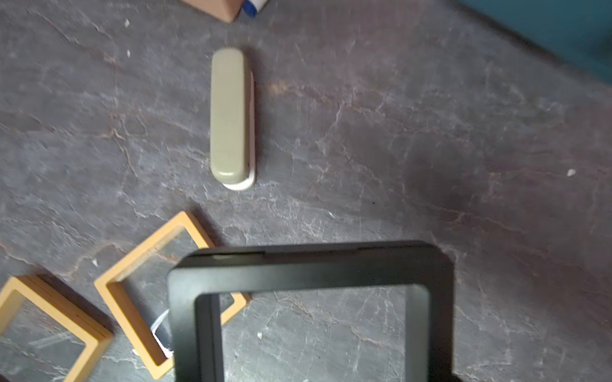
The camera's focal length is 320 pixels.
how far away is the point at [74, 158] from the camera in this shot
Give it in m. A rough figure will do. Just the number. 0.30
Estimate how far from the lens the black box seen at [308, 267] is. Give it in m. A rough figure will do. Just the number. 0.07
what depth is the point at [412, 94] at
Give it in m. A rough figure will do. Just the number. 0.30
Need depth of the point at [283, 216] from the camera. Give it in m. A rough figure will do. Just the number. 0.28
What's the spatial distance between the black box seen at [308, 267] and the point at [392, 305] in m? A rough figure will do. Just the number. 0.22
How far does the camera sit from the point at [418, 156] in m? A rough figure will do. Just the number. 0.29
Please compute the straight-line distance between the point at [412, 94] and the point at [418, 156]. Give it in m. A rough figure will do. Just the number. 0.05
